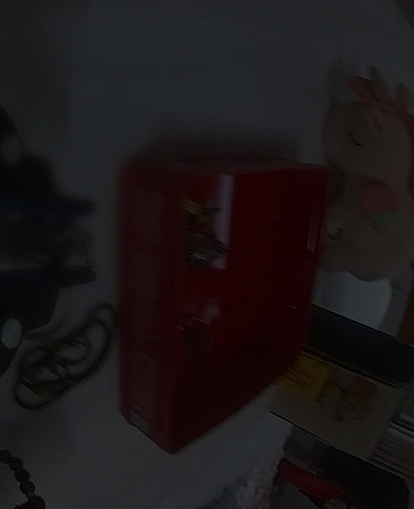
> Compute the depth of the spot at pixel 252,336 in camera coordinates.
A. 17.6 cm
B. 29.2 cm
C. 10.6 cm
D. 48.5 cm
D. 48.5 cm
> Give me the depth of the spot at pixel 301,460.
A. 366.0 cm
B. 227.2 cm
B. 227.2 cm
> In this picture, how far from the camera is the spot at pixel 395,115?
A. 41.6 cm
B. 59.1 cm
A. 41.6 cm
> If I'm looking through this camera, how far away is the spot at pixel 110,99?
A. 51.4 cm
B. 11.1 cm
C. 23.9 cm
C. 23.9 cm
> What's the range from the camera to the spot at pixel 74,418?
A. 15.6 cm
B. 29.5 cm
B. 29.5 cm
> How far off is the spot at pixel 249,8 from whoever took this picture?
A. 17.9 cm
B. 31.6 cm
B. 31.6 cm
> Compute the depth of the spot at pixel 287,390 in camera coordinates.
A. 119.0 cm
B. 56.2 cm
B. 56.2 cm
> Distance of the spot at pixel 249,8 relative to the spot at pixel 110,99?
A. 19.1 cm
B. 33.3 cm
A. 19.1 cm
